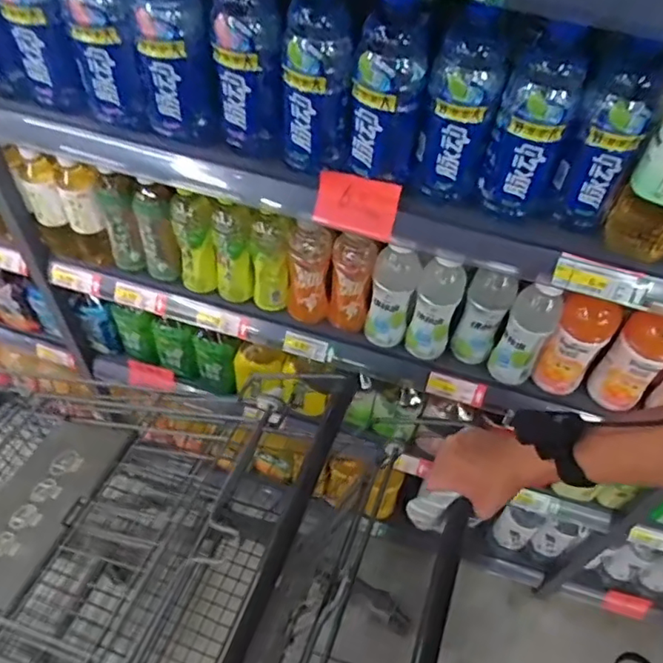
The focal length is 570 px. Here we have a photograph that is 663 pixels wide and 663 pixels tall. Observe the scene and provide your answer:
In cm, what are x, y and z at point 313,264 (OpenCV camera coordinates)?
(-2.7, -10.4, 88.9)

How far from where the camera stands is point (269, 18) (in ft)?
2.22

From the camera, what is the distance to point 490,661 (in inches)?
53.22

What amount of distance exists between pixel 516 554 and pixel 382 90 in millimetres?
1224

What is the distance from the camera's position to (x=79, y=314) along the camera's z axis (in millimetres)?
1212

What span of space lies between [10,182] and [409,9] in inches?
28.23

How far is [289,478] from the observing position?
1.44m

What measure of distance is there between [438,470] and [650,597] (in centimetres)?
111.6

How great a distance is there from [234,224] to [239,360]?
0.34m

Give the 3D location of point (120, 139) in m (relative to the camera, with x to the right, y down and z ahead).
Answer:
(-0.295, -0.269, 0.823)

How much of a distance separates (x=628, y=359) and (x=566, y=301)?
0.13m

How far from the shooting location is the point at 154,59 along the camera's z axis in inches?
28.19

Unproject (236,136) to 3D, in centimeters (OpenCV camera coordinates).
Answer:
(-12.4, -25.5, 76.4)

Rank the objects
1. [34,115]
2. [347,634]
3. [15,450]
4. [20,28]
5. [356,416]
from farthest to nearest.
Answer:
[347,634] → [356,416] → [15,450] → [34,115] → [20,28]

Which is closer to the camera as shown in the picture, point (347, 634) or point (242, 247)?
point (242, 247)

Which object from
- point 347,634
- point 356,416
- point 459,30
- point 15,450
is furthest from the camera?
point 347,634

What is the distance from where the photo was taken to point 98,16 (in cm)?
70.5

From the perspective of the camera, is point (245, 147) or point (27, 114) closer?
point (245, 147)

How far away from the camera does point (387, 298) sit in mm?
886

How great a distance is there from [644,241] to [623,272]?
50 mm

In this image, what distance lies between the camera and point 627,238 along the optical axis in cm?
70.5

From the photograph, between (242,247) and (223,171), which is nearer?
(223,171)

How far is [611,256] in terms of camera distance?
699 millimetres
